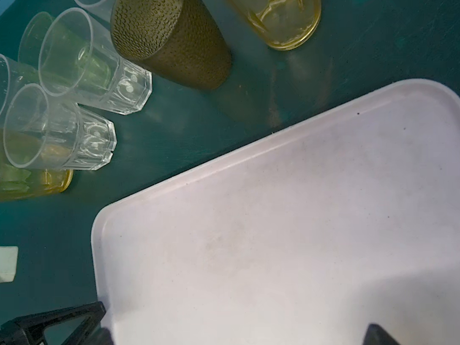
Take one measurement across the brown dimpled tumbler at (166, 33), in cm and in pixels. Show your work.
Physical span ≈ 7.3 cm
Edge pixels: (129, 60), (205, 7)
Apparent span = sqrt((205 - 129)^2 + (60 - 7)^2) = 93 px
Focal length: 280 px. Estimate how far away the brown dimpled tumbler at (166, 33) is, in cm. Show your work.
Depth = focal length * physical span / apparent span = 280 * 7.3 / 93 = 22.0 cm
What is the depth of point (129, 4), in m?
0.230
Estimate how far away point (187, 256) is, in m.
0.295
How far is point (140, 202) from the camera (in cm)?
32.9
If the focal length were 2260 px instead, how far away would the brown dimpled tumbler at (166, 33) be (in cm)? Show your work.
Depth = focal length * physical span / apparent span = 2260 * 7.3 / 93 = 177.4 cm
